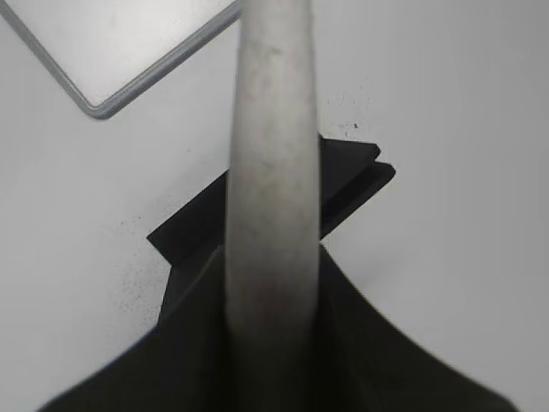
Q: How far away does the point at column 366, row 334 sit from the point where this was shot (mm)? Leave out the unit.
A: 75
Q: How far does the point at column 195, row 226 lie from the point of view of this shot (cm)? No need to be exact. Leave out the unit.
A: 35
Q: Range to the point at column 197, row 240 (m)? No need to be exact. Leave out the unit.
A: 0.35
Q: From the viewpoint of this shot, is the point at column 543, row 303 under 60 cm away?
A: Yes.
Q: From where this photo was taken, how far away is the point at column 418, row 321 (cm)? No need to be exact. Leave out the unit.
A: 39
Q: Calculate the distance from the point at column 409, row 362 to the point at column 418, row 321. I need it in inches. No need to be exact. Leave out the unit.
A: 14
